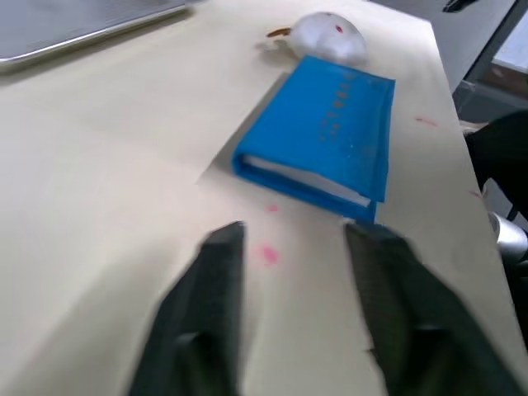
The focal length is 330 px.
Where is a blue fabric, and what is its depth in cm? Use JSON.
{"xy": [325, 125], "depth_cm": 20.9}
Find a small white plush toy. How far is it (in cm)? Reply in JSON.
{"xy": [322, 35], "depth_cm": 29.9}
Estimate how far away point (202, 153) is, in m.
0.194
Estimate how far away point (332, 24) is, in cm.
30.2
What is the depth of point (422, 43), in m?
0.508
